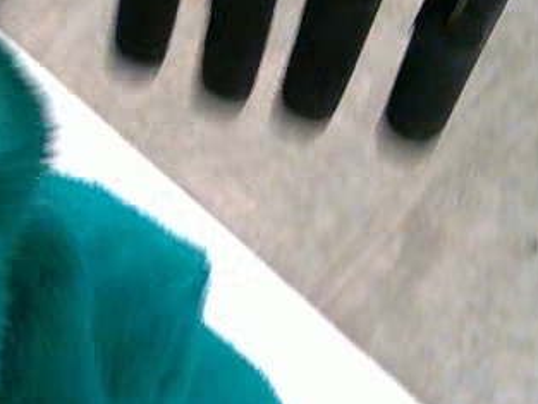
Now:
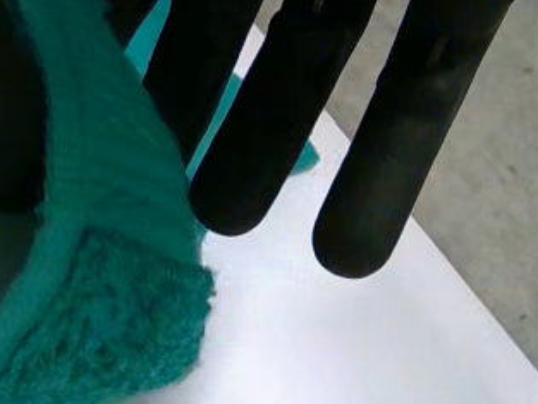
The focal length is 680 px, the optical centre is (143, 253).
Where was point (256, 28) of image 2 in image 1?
[363, 355]
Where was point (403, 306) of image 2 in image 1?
out of view
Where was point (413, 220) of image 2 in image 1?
out of view
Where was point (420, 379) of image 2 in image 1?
out of view
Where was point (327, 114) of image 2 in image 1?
out of view
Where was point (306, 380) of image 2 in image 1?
out of view
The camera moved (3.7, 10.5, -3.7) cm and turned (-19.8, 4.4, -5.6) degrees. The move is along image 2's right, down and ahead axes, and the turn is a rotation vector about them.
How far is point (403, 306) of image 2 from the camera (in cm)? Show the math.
Same point in image 1: out of view, so can't triangulate
Estimated depth: about 40.4 cm
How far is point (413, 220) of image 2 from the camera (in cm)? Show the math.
Same point in image 1: out of view, so can't triangulate
Estimated depth: about 58.2 cm
